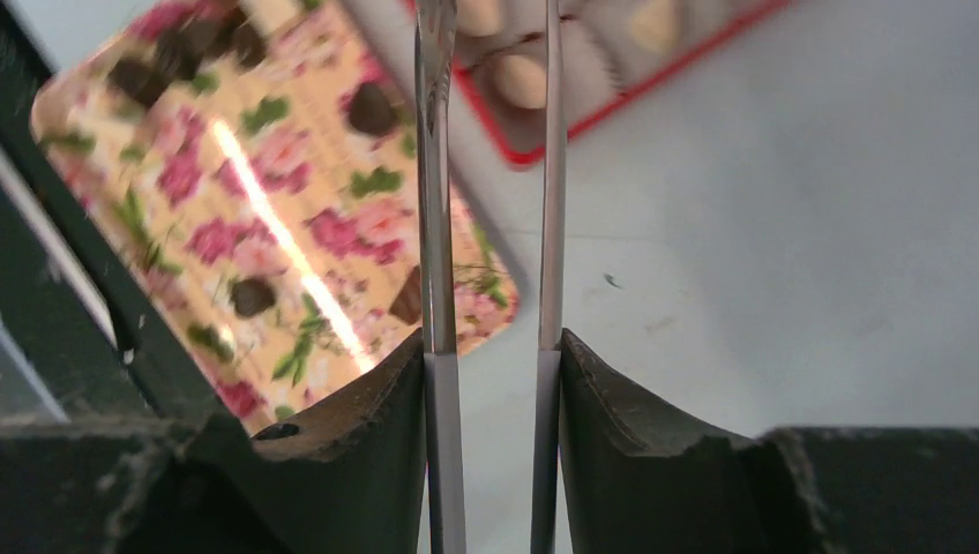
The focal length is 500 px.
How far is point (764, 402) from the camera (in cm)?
34.7
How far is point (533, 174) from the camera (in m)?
0.335
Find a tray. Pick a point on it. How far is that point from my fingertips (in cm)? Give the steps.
Where the fingertips would meet: pixel (491, 337), depth ≈ 14.9 cm
Tray: pixel (249, 202), depth ≈ 33.8 cm
Ahead = object depth − fingertip depth = 33.8 − 14.9 = 18.9 cm
Right of the fingertips ≈ -16.6 cm
Down from the fingertips ≈ -6.9 cm
Total distance = √(ahead² + right² + down²) = √(18.9² + (-16.6)² + (-6.9)²) = 26.1 cm
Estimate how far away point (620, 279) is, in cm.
34.1
